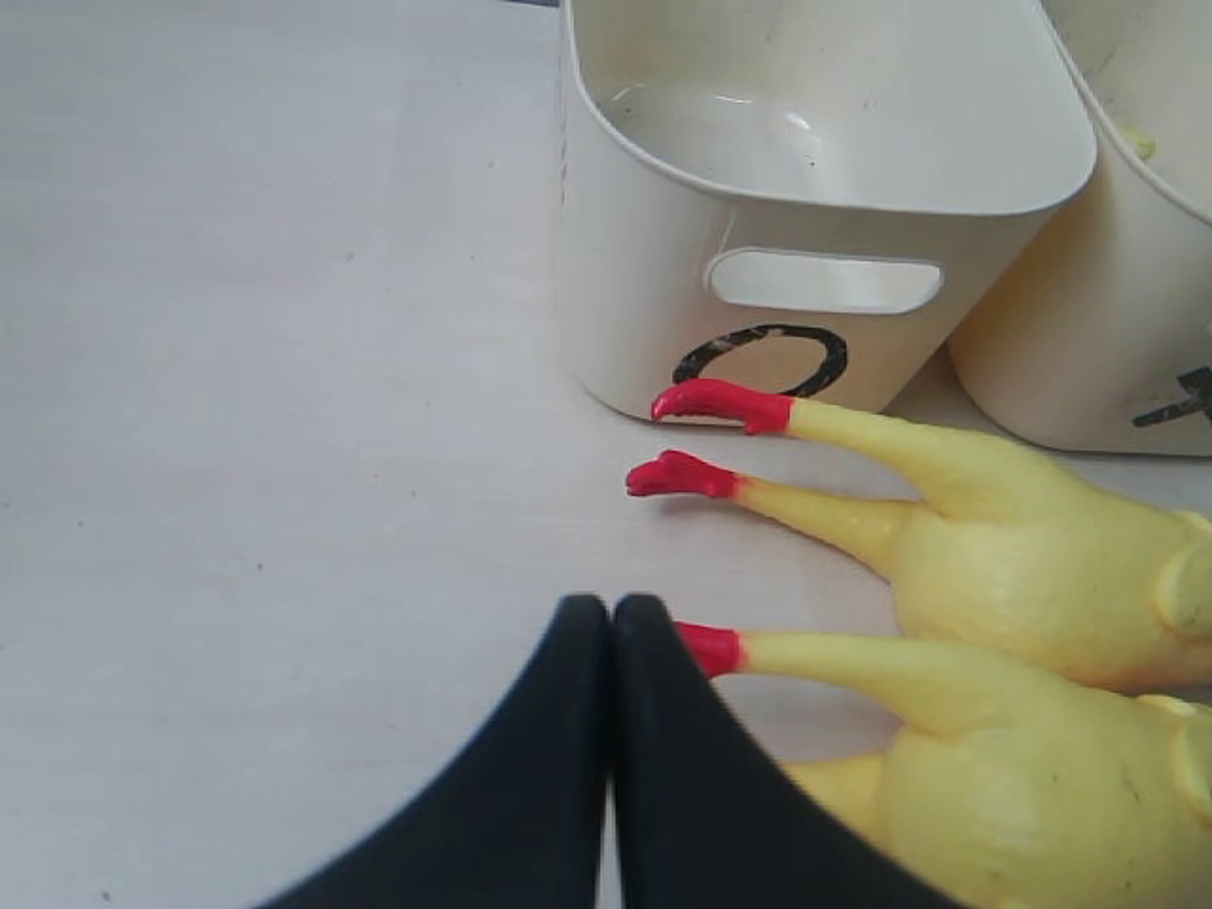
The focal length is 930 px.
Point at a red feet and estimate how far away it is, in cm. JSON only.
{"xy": [764, 411], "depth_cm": 31.5}
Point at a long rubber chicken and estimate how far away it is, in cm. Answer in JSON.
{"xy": [1019, 559], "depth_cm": 29.1}
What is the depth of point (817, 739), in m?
0.33
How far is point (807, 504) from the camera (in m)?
0.36
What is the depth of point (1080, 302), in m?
0.35
